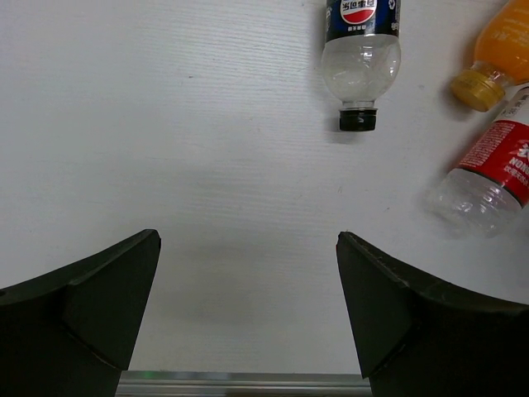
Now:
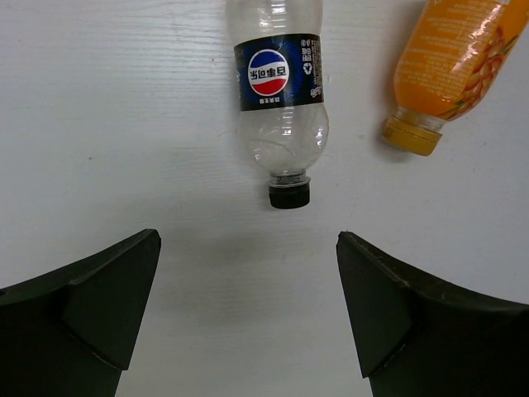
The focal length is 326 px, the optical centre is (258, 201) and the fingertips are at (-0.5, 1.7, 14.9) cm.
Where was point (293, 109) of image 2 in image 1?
[375, 37]
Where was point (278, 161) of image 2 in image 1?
[353, 87]
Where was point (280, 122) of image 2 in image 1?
[361, 51]
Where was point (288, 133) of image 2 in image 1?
[366, 59]
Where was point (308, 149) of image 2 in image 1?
[381, 77]
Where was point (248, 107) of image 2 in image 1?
[334, 36]
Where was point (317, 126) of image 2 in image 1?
[392, 58]
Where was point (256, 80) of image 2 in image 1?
[347, 11]
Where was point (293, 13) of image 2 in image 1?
out of view
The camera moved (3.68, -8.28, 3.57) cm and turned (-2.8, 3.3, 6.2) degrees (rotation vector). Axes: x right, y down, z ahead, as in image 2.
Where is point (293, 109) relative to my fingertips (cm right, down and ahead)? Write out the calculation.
In image 1: (375, 37)
Lens distortion: small
Without the rotation = (375, 37) rotated by (2.8, -3.3, -6.2) degrees = (338, 9)
Shift in y = 9 - 109 = -100 px
Pixels from centre = 9 - 201 = -192 px
Depth = (focal length × move down - pixels from centre × move ahead) / shift = (326 × (-8.28) - (-192) × 3.57) / (-100) = (-2699.28 - (-685.44)) / (-100) = -2013.84 / (-100) = 20.1 cm
Right of the camera = (x - centre x) × depth / focal length = (293 - 258) × 20.1 / 326 = 2.2 cm
Down from the camera = (y - centre y) × depth / focal length = (109 - 201) × 20.1 / 326 = -5.7 cm
Offset = (right, down, depth) - fingertips = (2.2, -5.7, 20.1) - (-0.5, 1.7, 14.9) = (2.7, -7.4, 5.2) cm
Between the fingers? no
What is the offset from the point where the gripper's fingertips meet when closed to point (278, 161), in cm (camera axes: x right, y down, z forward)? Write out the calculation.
In image 1: (353, 87)
Lens distortion: small
Without the rotation = (353, 87) rotated by (2.8, -3.3, -6.2) degrees = (321, 62)
Shift in y = 62 - 161 = -99 px
Pixels from centre = 62 - 201 = -139 px
Depth = (focal length × move down - pixels from centre × move ahead) / shift = (326 × (-8.28) - (-139) × 3.57) / (-99) = (-2699.28 - (-496.23)) / (-99) = -2203.05 / (-99) = 22.3 cm
Right of the camera = (x - centre x) × depth / focal length = (278 - 258) × 22.3 / 326 = 1.4 cm
Down from the camera = (y - centre y) × depth / focal length = (161 - 201) × 22.3 / 326 = -2.7 cm
Offset = (right, down, depth) - fingertips = (1.4, -2.7, 22.3) - (-0.5, 1.7, 14.9) = (1.9, -4.4, 7.4) cm
Between the fingers? no
